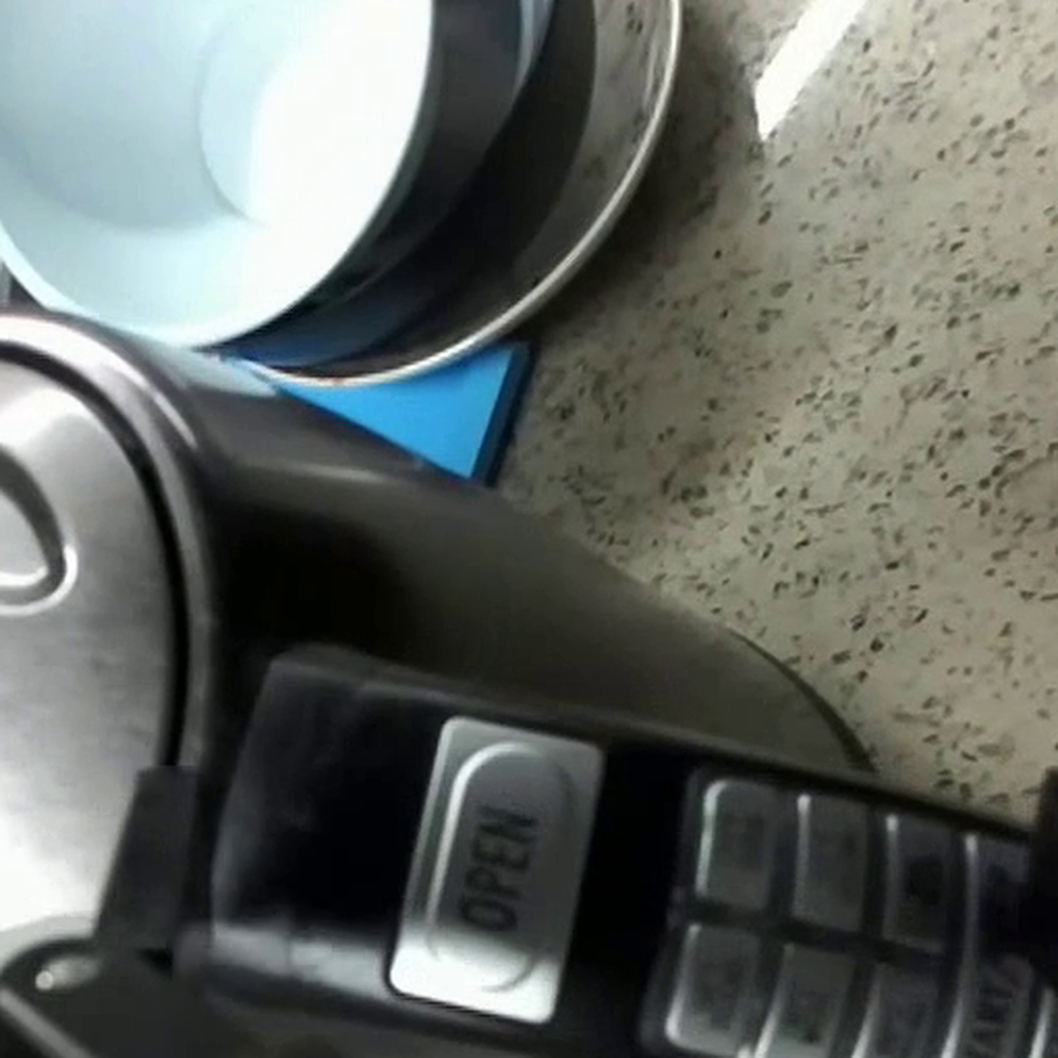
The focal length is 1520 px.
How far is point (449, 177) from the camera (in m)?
0.375
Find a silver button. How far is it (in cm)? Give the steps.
Pixel: (511, 793)
Opposite edges: (467, 1010), (528, 730)
Apparent size = √((528 − 467)² + (1010 − 730)²) = 287 px
Actual size ≈ 2.9 cm
Depth = focal length × actual size / apparent size = 1520 × 2.9 / 287 = 15.4 cm
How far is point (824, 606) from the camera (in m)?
0.380
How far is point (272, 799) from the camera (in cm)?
15.8
